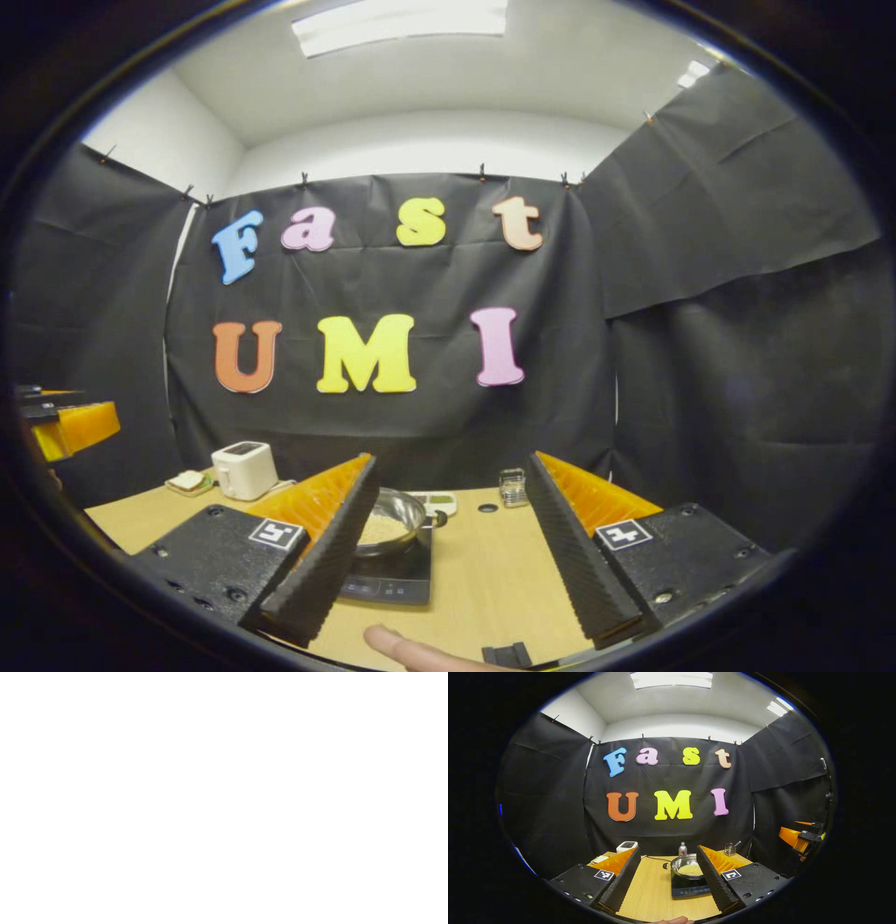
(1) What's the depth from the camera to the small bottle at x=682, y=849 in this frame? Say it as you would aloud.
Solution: Sixty-seven centimetres
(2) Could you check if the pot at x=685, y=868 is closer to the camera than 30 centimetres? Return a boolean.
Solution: False
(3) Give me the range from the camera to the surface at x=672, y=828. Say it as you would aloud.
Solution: Ninety-five centimetres
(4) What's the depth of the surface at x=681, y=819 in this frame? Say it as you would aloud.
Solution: Ninety-eight centimetres
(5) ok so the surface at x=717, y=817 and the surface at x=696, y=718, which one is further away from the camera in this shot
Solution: The surface at x=696, y=718
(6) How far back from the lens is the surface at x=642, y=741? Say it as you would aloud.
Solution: One hundred fourteen centimetres
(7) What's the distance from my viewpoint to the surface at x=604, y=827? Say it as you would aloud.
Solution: Eighty-six centimetres
